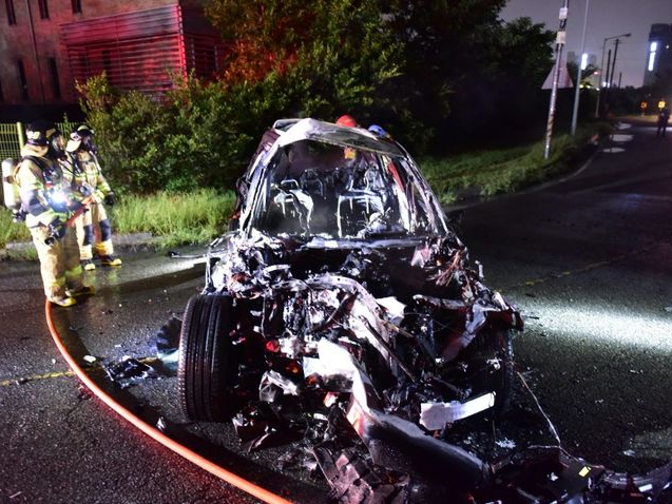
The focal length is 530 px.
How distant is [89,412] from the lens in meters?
3.48

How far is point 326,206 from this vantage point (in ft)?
17.3

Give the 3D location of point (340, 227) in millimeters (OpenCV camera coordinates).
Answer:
(40, -239, 5059)

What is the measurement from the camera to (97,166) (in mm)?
6595

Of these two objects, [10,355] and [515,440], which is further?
[10,355]

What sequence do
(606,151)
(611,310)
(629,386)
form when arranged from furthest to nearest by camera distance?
(606,151)
(611,310)
(629,386)

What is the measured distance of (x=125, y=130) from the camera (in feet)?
31.2

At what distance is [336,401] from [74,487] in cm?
147

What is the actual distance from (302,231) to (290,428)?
2.09 metres

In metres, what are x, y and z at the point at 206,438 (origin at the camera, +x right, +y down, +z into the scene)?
(-0.80, 1.14, 3.22)

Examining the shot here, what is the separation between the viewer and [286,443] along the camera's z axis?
3.18 meters

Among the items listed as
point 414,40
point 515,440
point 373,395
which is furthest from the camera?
point 414,40

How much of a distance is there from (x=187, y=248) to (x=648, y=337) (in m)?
5.83

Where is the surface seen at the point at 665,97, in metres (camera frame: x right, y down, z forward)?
(42.97, -20.18, 69.06)

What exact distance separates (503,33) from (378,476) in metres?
22.1

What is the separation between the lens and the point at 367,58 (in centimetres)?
1269

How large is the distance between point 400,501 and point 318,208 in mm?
3245

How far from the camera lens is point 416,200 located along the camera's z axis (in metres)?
4.66

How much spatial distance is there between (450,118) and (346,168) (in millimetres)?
16462

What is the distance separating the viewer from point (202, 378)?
3.12 metres

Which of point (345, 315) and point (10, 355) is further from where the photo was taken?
point (10, 355)

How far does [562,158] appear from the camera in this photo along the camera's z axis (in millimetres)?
15898

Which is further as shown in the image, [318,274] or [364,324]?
[318,274]
